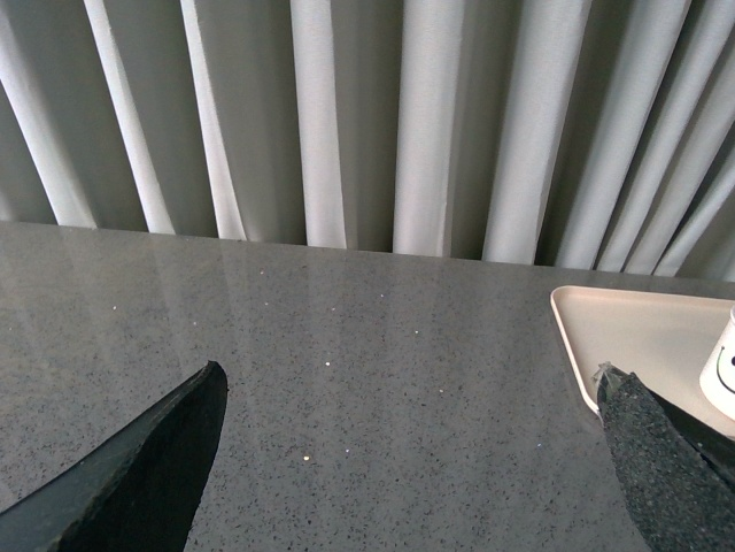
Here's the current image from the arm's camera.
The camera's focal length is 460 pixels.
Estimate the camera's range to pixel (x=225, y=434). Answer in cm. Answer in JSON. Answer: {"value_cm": 38.7}
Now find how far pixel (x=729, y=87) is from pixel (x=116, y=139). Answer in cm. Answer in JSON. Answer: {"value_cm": 77.7}
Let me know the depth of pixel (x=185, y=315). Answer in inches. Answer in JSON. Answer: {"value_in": 21.1}
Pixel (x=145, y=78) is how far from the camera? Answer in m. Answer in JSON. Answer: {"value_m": 0.583}
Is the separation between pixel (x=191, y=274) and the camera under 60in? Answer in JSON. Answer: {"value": true}
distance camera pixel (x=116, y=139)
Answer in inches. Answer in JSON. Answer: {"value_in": 26.7}
